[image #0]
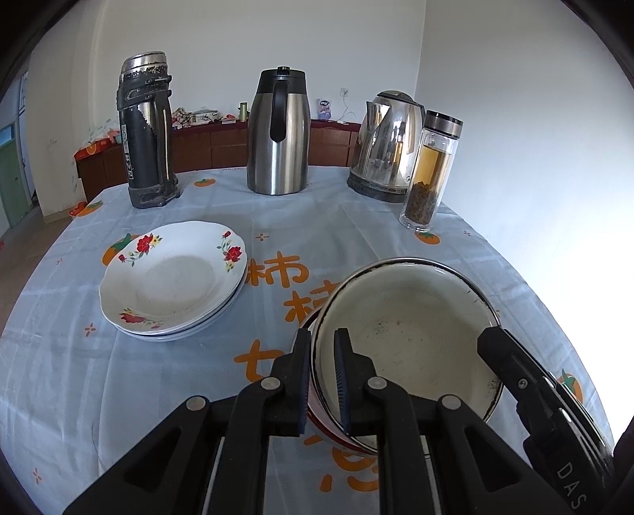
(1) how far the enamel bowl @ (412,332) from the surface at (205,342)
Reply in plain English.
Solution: approx 183 mm
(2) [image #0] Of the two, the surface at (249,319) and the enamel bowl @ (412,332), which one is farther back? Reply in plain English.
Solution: The surface at (249,319), it's more distant.
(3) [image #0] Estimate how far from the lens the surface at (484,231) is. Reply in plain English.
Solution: I'd estimate 1547 mm.
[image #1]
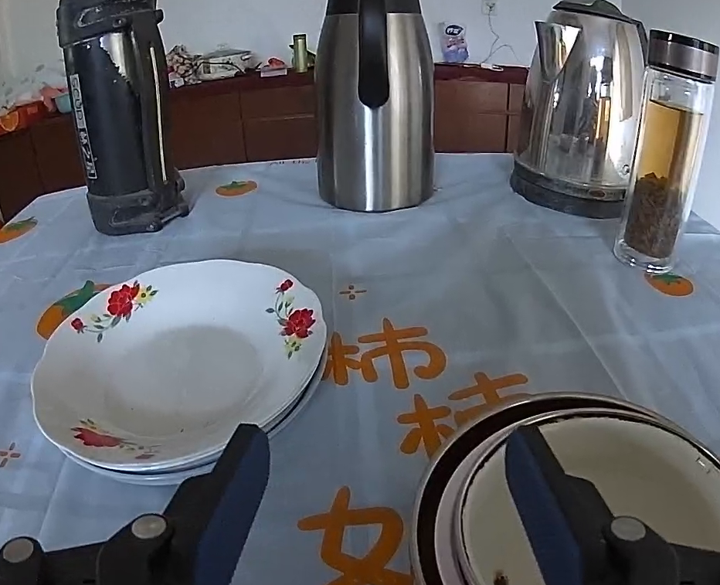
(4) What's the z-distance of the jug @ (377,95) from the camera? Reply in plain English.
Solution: The depth is 399 mm.
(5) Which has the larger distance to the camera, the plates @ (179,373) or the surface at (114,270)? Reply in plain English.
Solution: The surface at (114,270) is farther.
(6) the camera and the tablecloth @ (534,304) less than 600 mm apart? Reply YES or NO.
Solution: YES
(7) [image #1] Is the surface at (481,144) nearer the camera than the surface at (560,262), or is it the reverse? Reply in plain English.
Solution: The surface at (560,262) is closest.
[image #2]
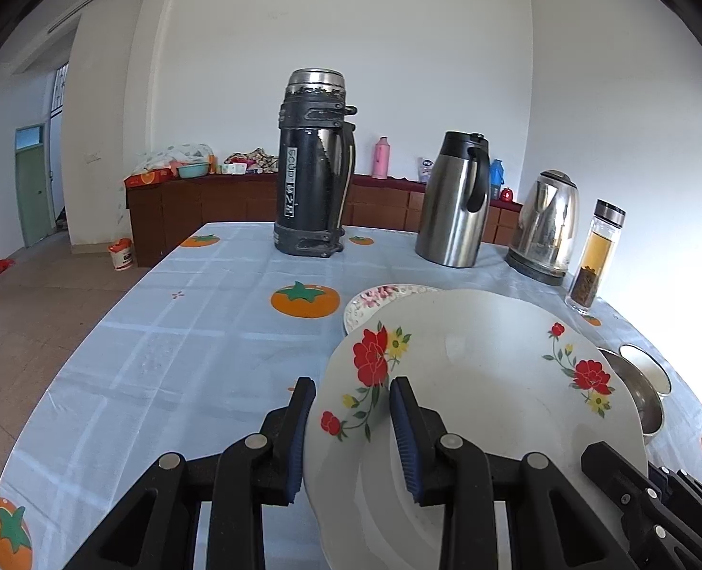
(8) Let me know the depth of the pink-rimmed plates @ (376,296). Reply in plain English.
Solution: About 333 mm from the camera.
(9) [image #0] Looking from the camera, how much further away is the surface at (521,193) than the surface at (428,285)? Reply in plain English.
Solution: The surface at (521,193) sits 1003 mm further back.
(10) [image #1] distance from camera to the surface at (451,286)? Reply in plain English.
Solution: I'd estimate 364 mm.
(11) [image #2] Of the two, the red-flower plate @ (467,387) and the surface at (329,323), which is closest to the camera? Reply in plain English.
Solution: The red-flower plate @ (467,387) is closer.
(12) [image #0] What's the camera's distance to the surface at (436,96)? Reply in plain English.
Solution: 1698 mm, roughly.
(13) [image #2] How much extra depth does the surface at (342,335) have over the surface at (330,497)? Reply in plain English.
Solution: About 237 mm.
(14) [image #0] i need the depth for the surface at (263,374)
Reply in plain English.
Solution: Somewhere near 194 mm.
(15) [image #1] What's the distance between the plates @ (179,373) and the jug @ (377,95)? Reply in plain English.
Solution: 287 mm
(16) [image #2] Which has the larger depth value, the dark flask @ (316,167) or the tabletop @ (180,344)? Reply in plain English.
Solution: The dark flask.
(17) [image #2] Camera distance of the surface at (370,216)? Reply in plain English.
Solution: 2184 mm or so.
